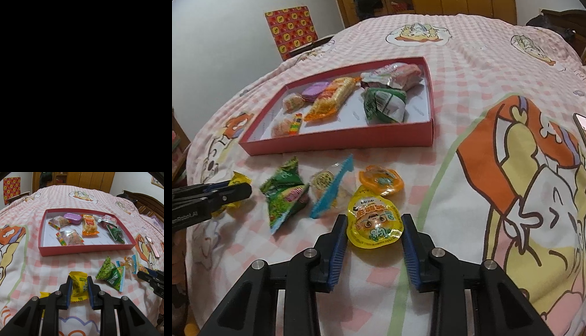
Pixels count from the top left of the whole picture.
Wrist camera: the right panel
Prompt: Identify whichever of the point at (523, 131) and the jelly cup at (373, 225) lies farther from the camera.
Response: point at (523, 131)

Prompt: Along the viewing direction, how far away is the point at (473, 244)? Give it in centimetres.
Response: 10.0

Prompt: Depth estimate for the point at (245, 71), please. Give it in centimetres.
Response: 123.4

